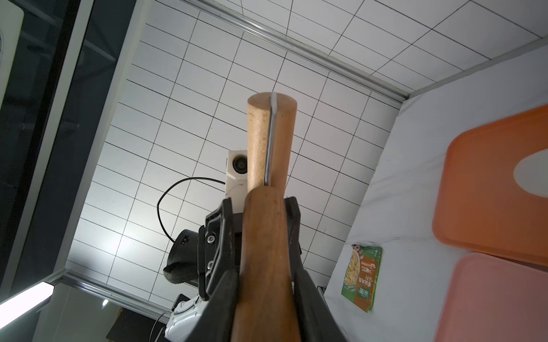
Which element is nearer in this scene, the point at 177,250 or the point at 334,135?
the point at 177,250

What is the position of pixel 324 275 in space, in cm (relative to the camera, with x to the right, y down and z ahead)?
(22.9, 38.5, 75.6)

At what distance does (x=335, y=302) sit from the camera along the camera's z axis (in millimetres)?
639

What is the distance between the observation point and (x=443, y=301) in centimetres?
33.5

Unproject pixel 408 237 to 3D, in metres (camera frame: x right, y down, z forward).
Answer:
(0.339, 0.148, 0.458)

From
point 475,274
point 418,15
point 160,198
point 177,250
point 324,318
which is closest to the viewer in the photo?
point 324,318

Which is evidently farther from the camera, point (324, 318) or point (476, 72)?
point (476, 72)

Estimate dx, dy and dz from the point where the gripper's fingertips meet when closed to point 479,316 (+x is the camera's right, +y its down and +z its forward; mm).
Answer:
(315, 151, 189)

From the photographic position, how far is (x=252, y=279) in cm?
8.3

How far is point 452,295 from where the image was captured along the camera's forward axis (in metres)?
0.324

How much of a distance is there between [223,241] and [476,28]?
62.3 cm

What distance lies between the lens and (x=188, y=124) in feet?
2.363

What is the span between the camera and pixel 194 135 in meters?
0.723

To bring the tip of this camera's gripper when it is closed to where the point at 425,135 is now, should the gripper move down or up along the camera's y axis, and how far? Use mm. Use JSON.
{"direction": "up", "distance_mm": 142}

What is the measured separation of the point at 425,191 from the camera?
45.9cm

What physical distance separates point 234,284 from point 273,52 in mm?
775

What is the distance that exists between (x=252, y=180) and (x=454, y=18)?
0.571 meters

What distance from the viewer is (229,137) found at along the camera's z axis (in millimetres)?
721

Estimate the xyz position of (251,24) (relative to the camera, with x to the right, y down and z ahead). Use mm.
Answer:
(-57, -492, 686)

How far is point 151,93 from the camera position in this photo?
71.4 cm

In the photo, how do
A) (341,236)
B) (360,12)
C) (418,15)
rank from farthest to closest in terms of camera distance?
(341,236) > (360,12) > (418,15)

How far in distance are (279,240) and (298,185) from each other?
64.5cm

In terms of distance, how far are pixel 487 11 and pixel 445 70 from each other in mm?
178

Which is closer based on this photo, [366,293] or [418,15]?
[418,15]

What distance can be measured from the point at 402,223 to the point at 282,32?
0.675 m

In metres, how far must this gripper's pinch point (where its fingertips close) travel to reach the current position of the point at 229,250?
0.041

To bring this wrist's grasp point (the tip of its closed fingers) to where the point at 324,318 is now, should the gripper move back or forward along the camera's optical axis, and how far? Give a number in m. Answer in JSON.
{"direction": "back", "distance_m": 0.033}
